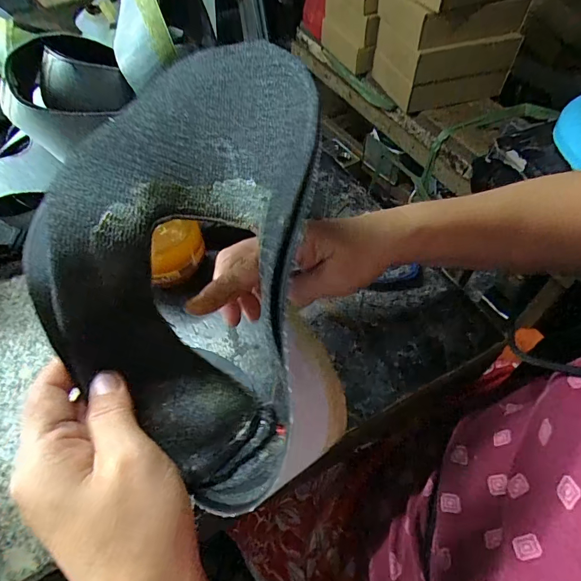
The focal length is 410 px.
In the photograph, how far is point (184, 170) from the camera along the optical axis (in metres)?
0.226

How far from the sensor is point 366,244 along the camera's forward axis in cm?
26.9

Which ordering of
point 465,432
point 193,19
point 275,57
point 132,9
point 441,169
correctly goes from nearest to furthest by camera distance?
1. point 275,57
2. point 465,432
3. point 132,9
4. point 193,19
5. point 441,169

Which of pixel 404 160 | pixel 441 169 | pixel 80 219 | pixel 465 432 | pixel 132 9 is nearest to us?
pixel 80 219

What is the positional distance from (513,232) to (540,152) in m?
0.438

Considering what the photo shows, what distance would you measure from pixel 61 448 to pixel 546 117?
115.2 centimetres

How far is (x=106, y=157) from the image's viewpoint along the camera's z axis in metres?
0.216

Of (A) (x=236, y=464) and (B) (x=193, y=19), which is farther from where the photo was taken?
(B) (x=193, y=19)

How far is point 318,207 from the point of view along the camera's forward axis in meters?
0.441

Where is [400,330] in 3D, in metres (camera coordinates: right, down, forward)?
(0.096, 0.035, 0.354)

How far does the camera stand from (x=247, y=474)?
0.204 metres

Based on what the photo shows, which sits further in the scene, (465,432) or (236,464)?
(465,432)

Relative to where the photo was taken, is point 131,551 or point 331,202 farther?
point 331,202

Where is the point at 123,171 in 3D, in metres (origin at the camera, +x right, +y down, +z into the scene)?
(-0.087, -0.062, 0.213)

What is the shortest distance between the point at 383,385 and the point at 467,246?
0.406 ft

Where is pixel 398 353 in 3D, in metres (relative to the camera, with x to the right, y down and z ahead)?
(0.090, 0.053, 0.340)

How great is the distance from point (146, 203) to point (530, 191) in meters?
0.282

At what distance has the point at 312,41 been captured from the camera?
57.94 inches

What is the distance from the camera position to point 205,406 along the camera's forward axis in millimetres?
218

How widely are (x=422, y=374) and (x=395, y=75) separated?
3.019 feet

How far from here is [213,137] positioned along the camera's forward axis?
0.233m

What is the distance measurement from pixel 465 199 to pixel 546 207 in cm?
5.9

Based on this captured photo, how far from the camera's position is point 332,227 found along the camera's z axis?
268mm
